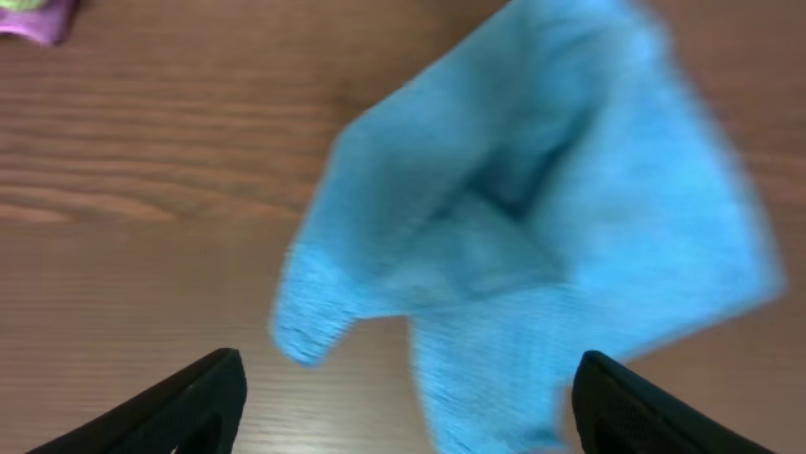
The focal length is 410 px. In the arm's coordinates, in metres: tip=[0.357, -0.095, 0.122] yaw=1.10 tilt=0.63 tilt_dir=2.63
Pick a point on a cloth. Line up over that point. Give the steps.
Cloth: at (535, 220)
Spot straight below the gripper: (397, 330)
Offset right in the image ~ 0.071 m
Offset up in the image ~ 0.059 m
Image right, in the arm's axes = (cos(yaw), sin(yaw)) = (cos(1.10), sin(1.10)) = (0.454, 0.891)
Image up, in the arm's axes = (-sin(yaw), cos(yaw)) = (-0.891, 0.454)
Move = offset right * image right + offset up * image up = 0.071 * (0.454, 0.891) + 0.059 * (-0.891, 0.454) = (-0.020, 0.090) m
Target = tip + move = (0.357, -0.095) + (-0.020, 0.090) = (0.337, -0.005) m
Distance to move = sqrt((-0.020)**2 + 0.090**2) = 0.092 m
Lined up before the move (within 0.02 m)? 0.092 >= 0.02, so no
